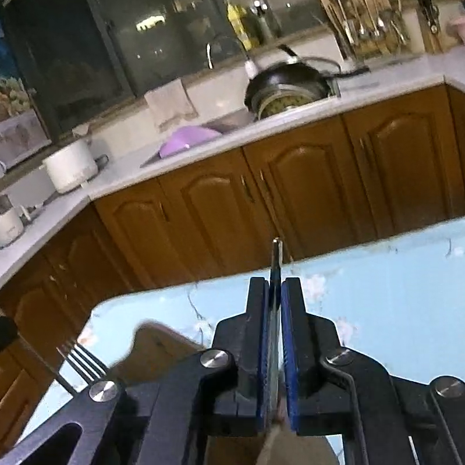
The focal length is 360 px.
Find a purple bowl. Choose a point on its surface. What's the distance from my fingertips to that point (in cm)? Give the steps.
Where the fingertips would meet: at (273, 293), depth ≈ 12.9 cm
Purple bowl: at (186, 138), depth ≈ 143.0 cm
Forward = object depth - fingertip depth = 143.0 - 12.9 = 130.1 cm
Right of the fingertips ≈ -34.2 cm
Down from the fingertips ≈ -26.4 cm
Total distance = √(forward² + right² + down²) = √(130.1² + (-34.2)² + (-26.4)²) = 137.1 cm
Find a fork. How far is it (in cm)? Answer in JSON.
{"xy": [82, 361], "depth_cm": 21.1}
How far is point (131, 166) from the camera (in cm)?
149.8
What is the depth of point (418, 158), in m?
1.13
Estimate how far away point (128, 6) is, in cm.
167.9
